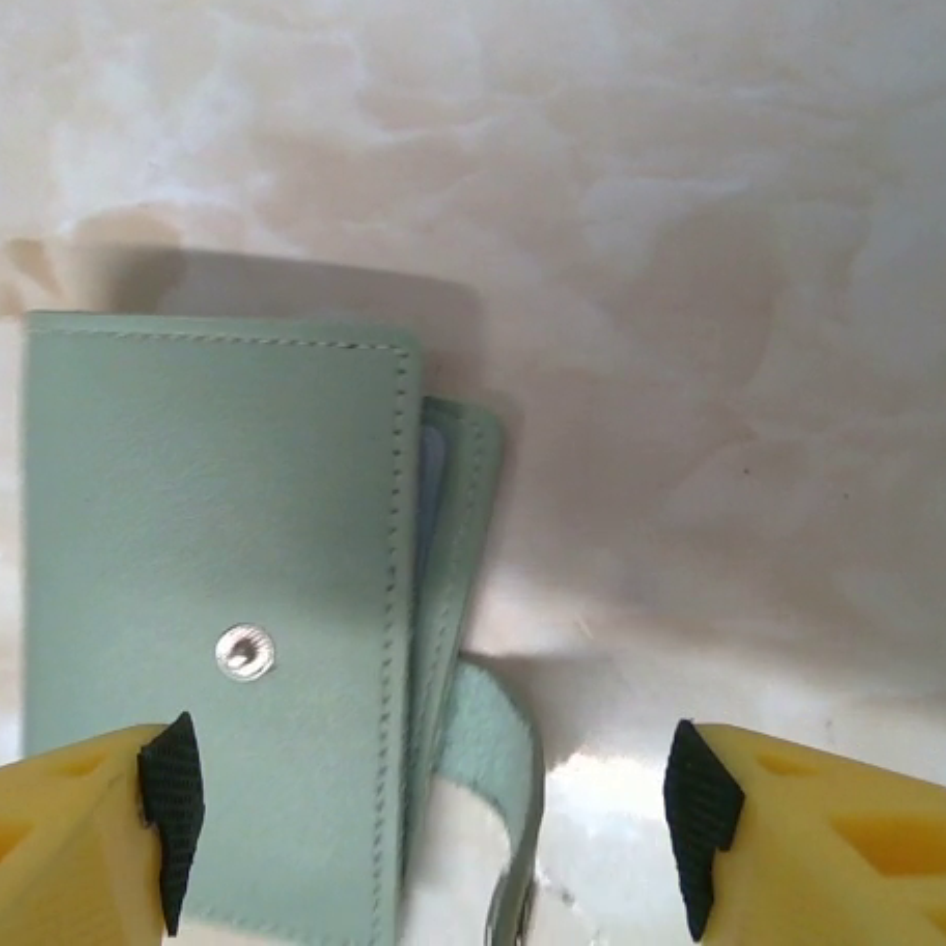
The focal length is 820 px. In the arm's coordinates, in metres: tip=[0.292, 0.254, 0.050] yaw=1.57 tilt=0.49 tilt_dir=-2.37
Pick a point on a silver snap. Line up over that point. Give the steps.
Silver snap: pixel (243, 654)
Where the gripper would land: (519, 649)
Error right in the picture ≈ -0.044 m
Error up in the picture ≈ -0.001 m
Picture right, in the arm's axes = (cos(yaw), sin(yaw)) = (cos(1.57), sin(1.57)) = (0.001, 1.000)
Picture up, in the arm's axes = (-sin(yaw), cos(yaw)) = (-1.000, 0.001)
Move = error right × picture right + error up × picture up = -0.044 × (0.001, 1.000) + (-0.001) × (-1.000, 0.001) = (0.001, -0.044) m
Goal = tip + move = (0.292, 0.254) + (0.001, -0.044) = (0.293, 0.210) m
Length of the move = √(0.001² + (-0.044)²) = 0.044 m
Lined up before the move (within 0.02 m)? 0.044 ≥ 0.02, so no
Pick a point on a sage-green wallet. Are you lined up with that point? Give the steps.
Sage-green wallet: pixel (256, 515)
Where the gripper would land: (519, 649)
Error right in the picture ≈ -0.040 m
Error up in the picture ≈ 0.022 m
Picture right, in the arm's axes = (cos(yaw), sin(yaw)) = (cos(1.57), sin(1.57)) = (0.001, 1.000)
Picture up, in the arm's axes = (-sin(yaw), cos(yaw)) = (-1.000, 0.001)
Move = error right × picture right + error up × picture up = -0.040 × (0.001, 1.000) + 0.022 × (-1.000, 0.001) = (-0.022, -0.040) m
Goal = tip + move = (0.292, 0.254) + (-0.022, -0.040) = (0.270, 0.214) m
Length of the move = √((-0.022)² + (-0.040)²) = 0.046 m
Lined up (within 0.02 m)? 0.046 ≥ 0.02, so no
